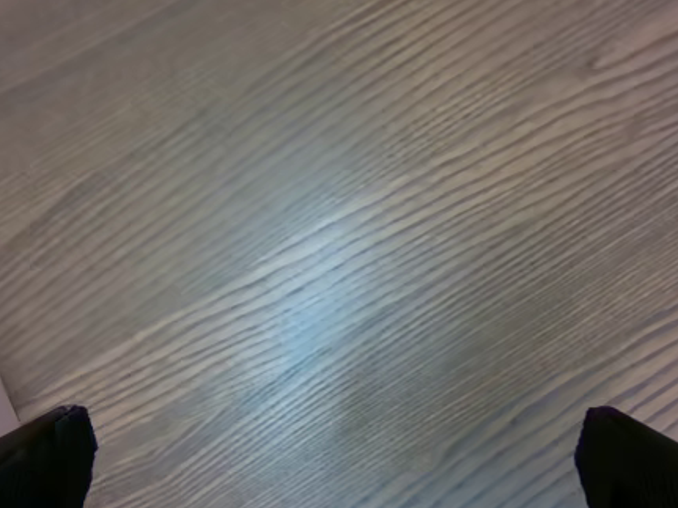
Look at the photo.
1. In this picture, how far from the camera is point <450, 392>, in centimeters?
32.9 centimetres
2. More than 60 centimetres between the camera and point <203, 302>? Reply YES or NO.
NO
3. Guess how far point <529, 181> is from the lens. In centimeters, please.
34.6 centimetres
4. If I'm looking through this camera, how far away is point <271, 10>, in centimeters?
37.7 centimetres
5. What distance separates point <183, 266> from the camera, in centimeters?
35.3 centimetres
